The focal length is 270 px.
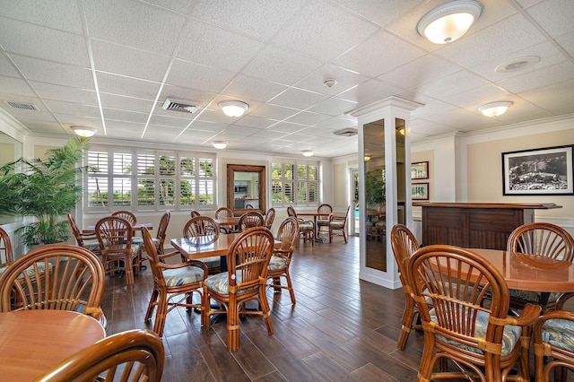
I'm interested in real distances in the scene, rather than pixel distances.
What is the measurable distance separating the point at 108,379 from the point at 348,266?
4.57 metres

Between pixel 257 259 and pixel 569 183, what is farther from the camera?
pixel 569 183

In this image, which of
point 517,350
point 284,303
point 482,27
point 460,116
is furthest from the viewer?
point 460,116

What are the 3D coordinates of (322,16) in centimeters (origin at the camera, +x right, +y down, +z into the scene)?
(25, -122, 189)

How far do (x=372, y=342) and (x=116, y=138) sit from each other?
6217 millimetres

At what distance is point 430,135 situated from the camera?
5734mm

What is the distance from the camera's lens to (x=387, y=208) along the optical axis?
149 inches

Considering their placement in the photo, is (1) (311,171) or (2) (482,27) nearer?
(2) (482,27)

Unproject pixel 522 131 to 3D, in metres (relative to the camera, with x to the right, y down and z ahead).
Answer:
(4.25, -1.08, 4.87)

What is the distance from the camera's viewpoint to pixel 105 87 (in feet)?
10.1

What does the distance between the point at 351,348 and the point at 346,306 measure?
0.87m

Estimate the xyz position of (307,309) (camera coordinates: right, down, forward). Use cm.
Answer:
(22, 131, 298)

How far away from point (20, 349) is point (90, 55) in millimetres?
2373

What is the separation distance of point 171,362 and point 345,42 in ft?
9.40

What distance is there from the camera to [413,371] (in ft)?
6.28

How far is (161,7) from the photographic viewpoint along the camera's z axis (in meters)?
1.79

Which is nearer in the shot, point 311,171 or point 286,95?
point 286,95

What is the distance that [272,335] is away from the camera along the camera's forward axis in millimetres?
2436

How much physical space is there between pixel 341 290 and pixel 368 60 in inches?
108

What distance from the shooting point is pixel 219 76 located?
2850 millimetres

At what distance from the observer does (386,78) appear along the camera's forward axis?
2920mm

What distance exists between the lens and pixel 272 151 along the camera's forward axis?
793 centimetres

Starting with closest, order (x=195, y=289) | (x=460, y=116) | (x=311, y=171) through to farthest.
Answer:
(x=195, y=289) < (x=460, y=116) < (x=311, y=171)
